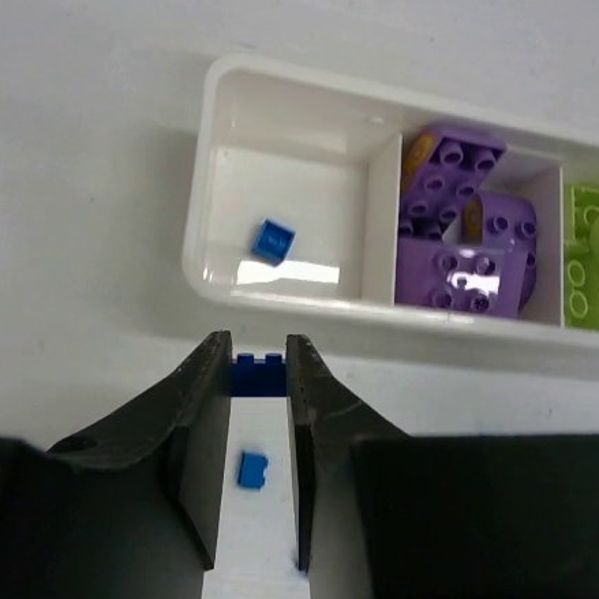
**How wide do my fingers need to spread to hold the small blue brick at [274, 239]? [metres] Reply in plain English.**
The width across the small blue brick at [274, 239] works out to 0.016 meters.

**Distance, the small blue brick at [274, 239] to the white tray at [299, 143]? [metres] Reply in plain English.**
Measured in 3D, the distance from the small blue brick at [274, 239] to the white tray at [299, 143] is 0.048 meters.

